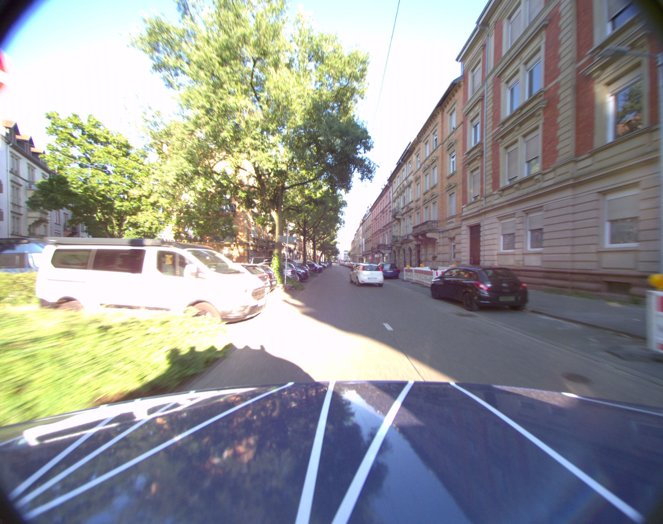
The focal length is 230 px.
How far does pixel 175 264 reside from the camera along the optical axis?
203 inches

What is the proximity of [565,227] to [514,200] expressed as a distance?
9.61 ft

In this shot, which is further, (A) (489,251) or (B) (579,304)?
(A) (489,251)

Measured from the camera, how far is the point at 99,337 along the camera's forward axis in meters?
2.79

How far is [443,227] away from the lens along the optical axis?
20.4 metres

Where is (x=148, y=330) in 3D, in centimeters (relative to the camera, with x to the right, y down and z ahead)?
(-277, 99, 350)

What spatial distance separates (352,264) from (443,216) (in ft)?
123

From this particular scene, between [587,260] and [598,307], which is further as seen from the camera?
[587,260]

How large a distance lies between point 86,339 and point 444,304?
10.2 meters

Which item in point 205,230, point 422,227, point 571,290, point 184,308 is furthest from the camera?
point 422,227

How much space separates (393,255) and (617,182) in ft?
102

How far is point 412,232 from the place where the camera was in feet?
94.8

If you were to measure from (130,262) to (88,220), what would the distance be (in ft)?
69.4

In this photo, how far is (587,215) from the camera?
874 centimetres

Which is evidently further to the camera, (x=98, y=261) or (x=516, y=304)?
(x=516, y=304)

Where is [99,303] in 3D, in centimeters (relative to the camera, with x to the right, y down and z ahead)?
(-505, 84, 504)

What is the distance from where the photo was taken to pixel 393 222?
38.4 metres

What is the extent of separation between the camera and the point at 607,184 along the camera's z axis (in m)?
8.10

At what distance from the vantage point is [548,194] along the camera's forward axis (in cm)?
1003

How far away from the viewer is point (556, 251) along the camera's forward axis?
9.87 meters

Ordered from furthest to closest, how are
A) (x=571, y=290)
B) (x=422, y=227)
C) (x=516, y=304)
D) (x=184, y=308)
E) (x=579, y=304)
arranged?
1. (x=422, y=227)
2. (x=571, y=290)
3. (x=579, y=304)
4. (x=516, y=304)
5. (x=184, y=308)

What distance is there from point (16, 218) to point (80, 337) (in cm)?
4478

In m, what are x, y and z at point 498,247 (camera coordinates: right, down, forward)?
(9.60, -0.98, 13.48)
